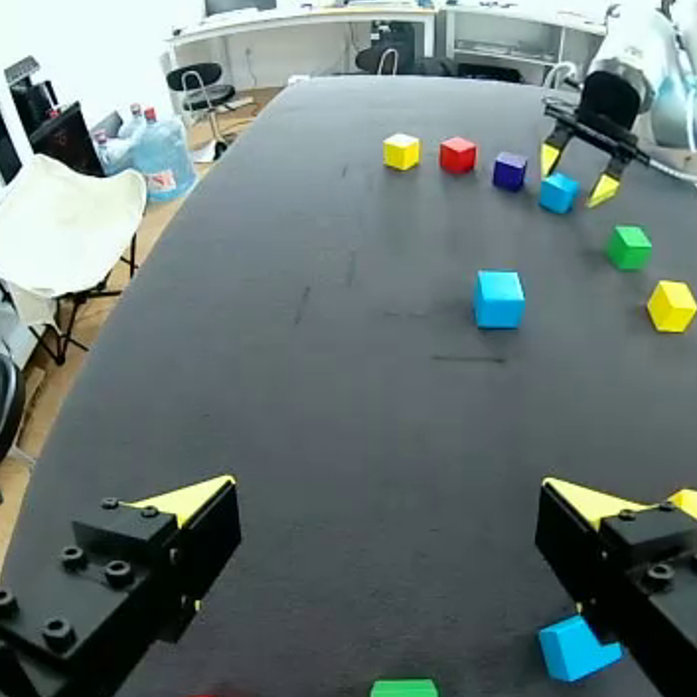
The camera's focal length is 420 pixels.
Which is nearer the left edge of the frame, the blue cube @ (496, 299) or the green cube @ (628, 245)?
the blue cube

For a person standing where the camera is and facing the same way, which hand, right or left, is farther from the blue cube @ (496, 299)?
left

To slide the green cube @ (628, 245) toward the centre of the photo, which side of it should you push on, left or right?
right

